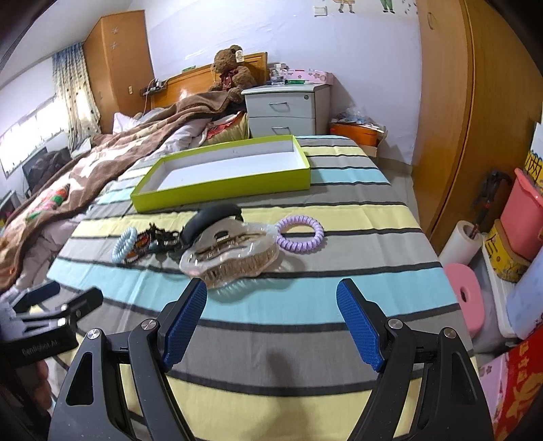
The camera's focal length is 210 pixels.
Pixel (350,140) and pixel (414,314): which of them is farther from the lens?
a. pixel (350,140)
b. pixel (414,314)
a
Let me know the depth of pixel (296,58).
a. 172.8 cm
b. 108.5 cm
b
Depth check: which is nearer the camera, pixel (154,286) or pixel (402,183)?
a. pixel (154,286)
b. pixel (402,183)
a
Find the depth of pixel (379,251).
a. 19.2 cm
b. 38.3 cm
a
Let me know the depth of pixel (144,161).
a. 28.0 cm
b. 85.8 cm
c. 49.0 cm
c
